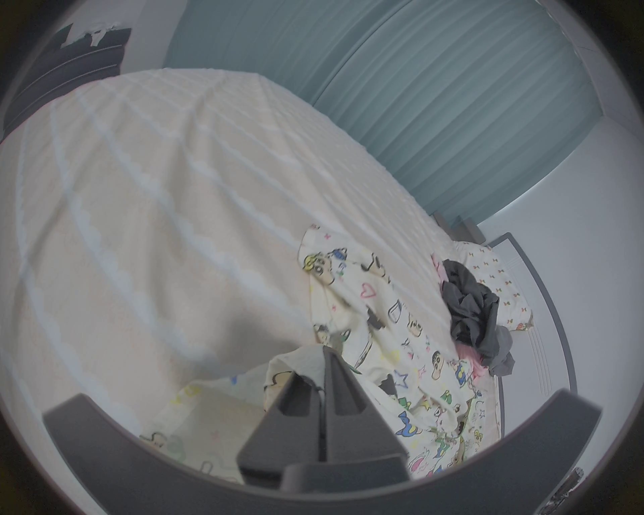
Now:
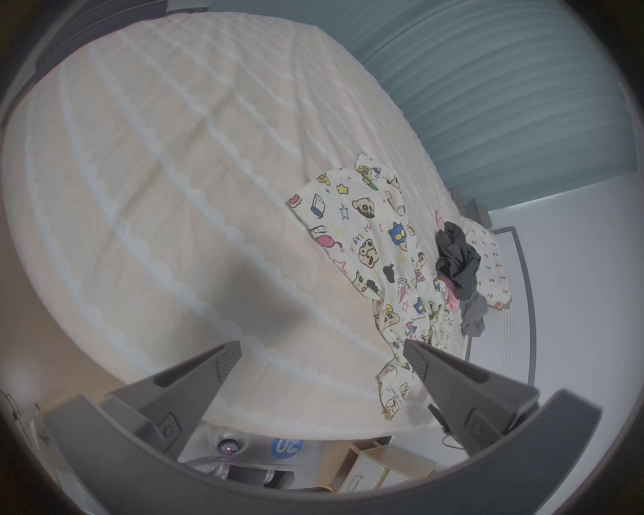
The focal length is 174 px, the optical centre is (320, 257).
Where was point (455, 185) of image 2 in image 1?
[436, 208]
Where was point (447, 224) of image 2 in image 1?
[447, 265]
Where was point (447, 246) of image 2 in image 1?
[459, 303]
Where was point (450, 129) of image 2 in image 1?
[417, 152]
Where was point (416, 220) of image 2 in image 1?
[415, 290]
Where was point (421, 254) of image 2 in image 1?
[436, 356]
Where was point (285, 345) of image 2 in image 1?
out of view
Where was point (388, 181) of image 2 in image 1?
[365, 267]
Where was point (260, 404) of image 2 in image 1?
out of view
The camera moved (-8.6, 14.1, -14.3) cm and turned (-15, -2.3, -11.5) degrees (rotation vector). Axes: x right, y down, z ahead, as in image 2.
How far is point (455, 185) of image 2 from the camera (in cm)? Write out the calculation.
In image 1: (436, 208)
Lens distortion: too large to triangulate
Depth ~ 133.2 cm
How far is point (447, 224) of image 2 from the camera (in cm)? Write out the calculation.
In image 1: (447, 265)
Lens distortion: too large to triangulate
Depth ~ 72.4 cm
